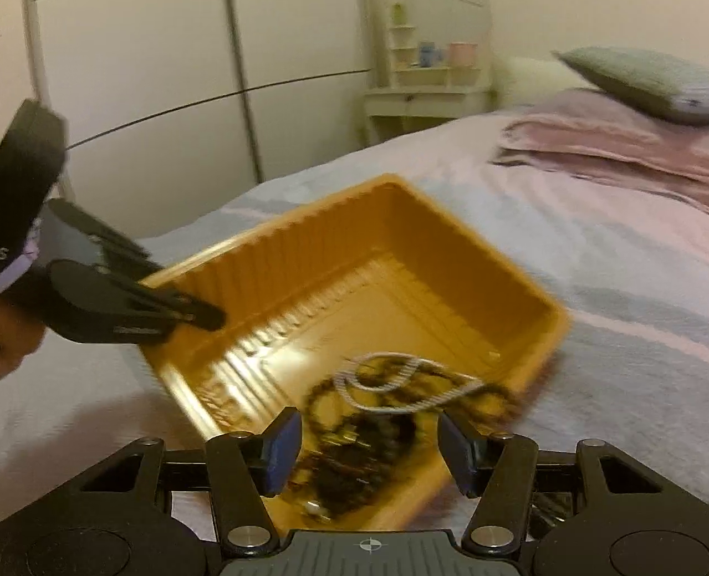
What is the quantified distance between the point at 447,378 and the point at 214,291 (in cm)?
17.7

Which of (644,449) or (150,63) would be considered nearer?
(644,449)

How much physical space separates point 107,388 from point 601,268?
519 mm

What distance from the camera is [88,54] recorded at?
1.115m

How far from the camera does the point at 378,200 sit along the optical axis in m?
0.358

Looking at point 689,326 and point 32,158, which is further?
point 689,326

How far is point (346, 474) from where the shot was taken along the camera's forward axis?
0.216 meters

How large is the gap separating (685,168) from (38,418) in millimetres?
1019

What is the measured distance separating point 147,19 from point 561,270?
5.541ft

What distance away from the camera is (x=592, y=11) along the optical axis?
1329mm

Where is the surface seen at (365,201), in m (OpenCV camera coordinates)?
(0.009, -0.074, 0.349)

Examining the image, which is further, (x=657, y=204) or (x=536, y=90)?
(x=536, y=90)

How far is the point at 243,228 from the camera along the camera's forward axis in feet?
2.097

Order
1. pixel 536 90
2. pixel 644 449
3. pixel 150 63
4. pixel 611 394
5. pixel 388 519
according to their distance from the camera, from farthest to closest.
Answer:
pixel 536 90, pixel 150 63, pixel 611 394, pixel 644 449, pixel 388 519

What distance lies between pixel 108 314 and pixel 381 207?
0.840ft

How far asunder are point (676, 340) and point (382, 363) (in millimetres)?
266

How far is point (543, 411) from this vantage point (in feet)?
0.883

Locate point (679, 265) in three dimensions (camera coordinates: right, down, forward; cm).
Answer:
(39.4, -3.6, 39.0)

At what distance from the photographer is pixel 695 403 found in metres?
0.226

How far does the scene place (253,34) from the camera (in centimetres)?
158.3

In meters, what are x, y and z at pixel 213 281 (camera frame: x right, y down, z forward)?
(-0.097, -0.005, 0.273)

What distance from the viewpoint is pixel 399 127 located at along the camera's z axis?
2152mm

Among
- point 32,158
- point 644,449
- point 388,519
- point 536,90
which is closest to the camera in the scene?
point 32,158
